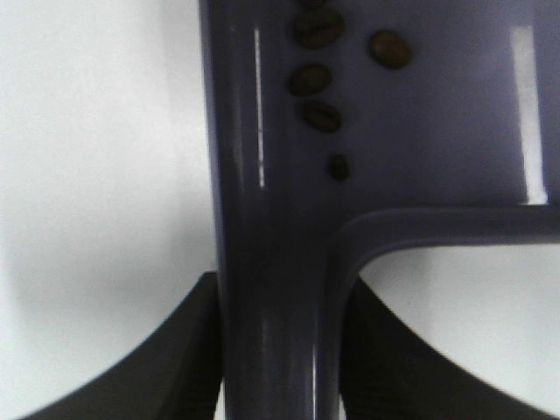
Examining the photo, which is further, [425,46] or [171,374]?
[425,46]

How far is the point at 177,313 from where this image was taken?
0.094 metres

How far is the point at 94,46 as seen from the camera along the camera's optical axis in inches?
4.34

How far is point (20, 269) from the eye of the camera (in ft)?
0.403

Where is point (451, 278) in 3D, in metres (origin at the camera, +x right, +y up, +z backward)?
(0.050, -0.026, -0.126)

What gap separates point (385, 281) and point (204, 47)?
82 millimetres

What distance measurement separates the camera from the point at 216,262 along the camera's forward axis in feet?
0.406

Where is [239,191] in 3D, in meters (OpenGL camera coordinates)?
(-0.011, 0.000, -0.117)

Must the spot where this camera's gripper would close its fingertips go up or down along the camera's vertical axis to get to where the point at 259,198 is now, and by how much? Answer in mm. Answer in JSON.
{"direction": "up", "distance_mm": 30}

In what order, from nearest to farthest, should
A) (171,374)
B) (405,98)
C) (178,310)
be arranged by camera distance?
(171,374), (178,310), (405,98)

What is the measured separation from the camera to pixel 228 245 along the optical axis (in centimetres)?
12.0

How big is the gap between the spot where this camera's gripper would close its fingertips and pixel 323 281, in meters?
0.014

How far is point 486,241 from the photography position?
0.125 m

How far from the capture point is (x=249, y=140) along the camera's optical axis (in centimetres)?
11.5

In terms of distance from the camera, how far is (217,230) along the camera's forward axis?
0.395ft

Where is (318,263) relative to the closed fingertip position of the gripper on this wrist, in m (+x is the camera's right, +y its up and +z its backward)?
(0.012, 0.011, -0.001)

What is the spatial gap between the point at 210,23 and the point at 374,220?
69mm

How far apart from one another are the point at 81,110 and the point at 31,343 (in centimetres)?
7.0

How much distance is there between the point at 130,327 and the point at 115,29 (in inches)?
3.26

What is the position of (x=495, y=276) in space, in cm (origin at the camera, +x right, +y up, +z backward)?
(6.3, -2.5, -12.7)

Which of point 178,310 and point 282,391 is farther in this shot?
point 282,391

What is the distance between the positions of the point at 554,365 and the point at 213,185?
118 millimetres

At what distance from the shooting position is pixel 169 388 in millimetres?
68

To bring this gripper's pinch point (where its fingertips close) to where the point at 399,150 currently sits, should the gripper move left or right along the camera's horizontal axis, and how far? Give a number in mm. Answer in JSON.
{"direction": "right", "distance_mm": 33}

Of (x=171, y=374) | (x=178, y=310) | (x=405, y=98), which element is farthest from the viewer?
(x=405, y=98)

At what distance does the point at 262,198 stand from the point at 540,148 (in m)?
0.079

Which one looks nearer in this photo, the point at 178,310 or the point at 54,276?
the point at 178,310
